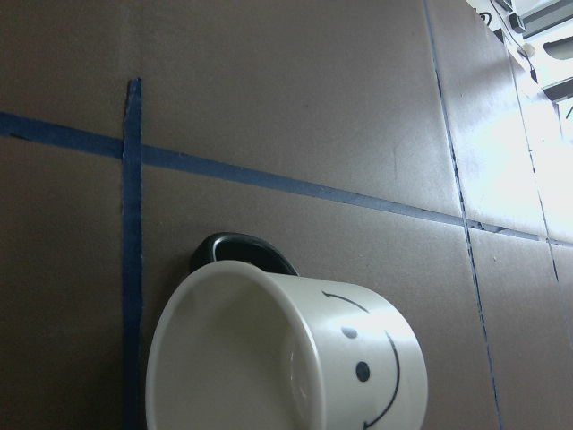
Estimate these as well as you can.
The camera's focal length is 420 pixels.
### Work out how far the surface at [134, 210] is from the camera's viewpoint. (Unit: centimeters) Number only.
19.5

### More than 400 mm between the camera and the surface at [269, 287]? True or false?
false

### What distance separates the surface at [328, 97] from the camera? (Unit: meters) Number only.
0.330

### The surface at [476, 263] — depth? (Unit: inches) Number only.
19.0

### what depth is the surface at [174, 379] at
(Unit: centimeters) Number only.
18.3

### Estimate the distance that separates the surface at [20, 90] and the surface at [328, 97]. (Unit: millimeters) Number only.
219

